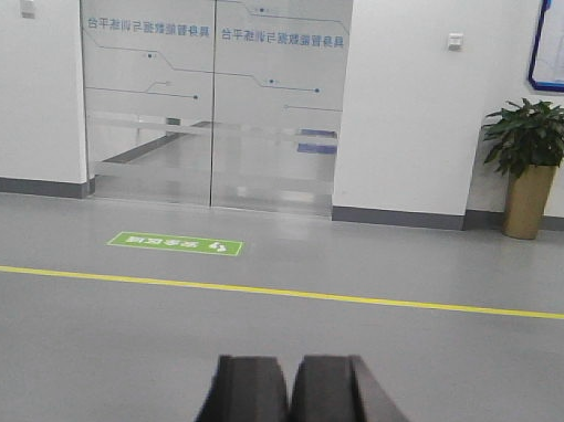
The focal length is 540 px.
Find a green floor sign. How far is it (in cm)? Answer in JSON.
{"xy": [176, 244], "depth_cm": 315.8}
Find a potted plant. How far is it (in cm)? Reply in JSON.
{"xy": [533, 155], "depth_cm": 359.0}
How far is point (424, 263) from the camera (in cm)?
315.7
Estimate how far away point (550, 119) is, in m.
3.486
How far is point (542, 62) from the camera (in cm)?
377.3
